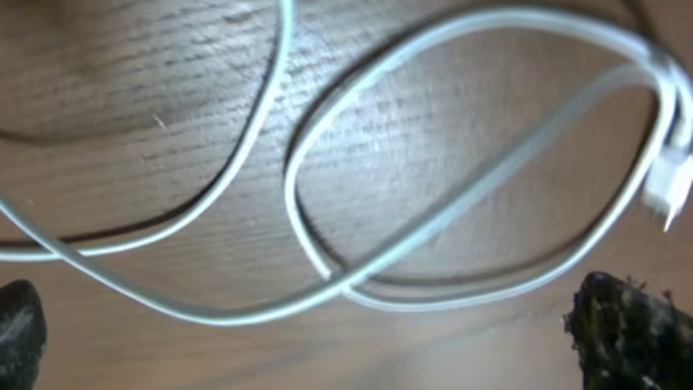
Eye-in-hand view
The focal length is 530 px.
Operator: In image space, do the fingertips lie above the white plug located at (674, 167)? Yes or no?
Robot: No.
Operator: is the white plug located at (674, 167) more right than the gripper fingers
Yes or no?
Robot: yes
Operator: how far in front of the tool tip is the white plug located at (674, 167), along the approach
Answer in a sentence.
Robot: The remaining forward travel before the fingers are even with the white plug located at (674, 167) is 0.059 m.
